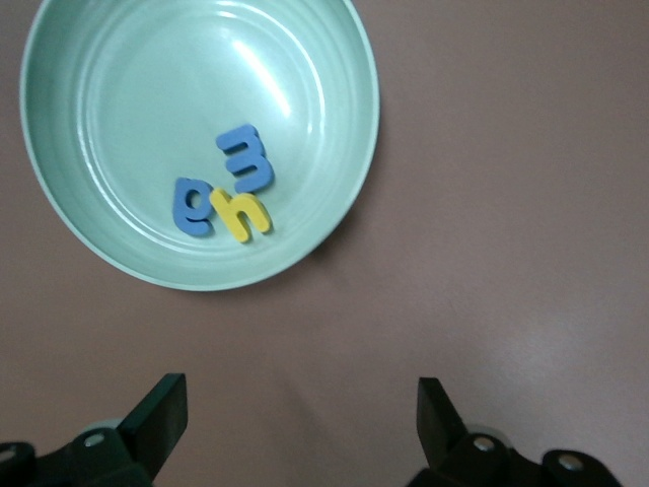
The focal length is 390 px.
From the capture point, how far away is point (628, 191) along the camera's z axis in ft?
0.75

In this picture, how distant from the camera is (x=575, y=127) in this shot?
8.88 inches

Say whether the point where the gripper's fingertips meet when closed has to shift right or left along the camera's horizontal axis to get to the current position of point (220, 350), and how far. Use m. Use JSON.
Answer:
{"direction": "left", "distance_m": 0.059}

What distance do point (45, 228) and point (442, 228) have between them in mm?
254

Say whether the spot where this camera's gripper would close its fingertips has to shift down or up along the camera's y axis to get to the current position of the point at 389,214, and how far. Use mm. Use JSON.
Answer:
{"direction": "up", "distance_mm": 82}

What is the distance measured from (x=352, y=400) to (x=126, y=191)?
7.64 inches

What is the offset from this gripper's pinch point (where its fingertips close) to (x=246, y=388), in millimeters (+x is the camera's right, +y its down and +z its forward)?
(-43, 30, 93)

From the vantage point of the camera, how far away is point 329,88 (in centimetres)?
22.5

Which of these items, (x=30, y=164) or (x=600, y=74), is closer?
(x=600, y=74)

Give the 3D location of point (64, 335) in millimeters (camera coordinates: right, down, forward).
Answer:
(-177, 59, 261)

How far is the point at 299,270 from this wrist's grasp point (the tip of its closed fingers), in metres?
0.10

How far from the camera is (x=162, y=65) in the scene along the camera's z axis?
0.23 meters

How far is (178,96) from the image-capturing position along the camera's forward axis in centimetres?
23.5

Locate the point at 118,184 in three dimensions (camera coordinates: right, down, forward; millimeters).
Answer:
(-129, -39, 241)

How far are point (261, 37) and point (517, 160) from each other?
0.547 ft

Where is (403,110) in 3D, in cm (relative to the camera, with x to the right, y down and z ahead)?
(4.4, -8.1, 23.1)

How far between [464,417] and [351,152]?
181mm

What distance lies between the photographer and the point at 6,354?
0.872ft

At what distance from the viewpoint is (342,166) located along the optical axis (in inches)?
8.80

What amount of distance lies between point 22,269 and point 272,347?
0.17 meters

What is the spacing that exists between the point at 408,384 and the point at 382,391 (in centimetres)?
1.7

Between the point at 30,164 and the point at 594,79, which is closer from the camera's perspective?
the point at 594,79

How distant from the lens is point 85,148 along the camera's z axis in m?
0.24

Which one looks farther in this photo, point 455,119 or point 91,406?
point 91,406

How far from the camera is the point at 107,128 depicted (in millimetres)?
238
